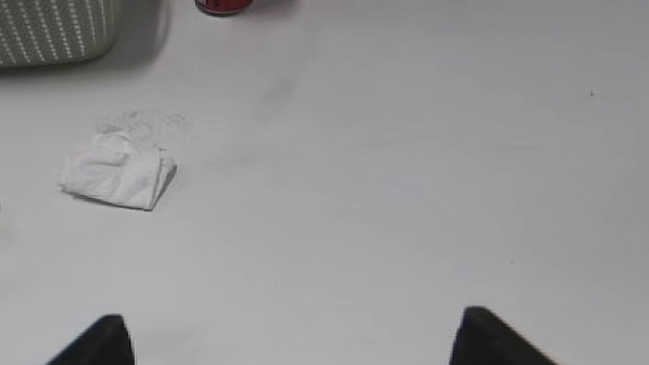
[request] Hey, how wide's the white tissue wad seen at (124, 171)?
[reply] 6.5 centimetres
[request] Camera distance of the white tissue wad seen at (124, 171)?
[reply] 42.5 centimetres
